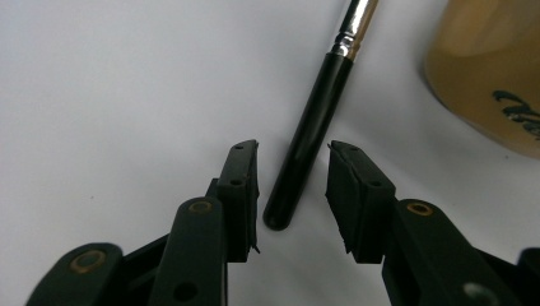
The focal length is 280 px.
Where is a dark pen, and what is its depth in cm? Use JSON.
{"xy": [338, 61], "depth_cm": 10.8}
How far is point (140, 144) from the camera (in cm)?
12.3
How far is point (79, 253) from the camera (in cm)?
5.2
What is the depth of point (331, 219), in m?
0.119
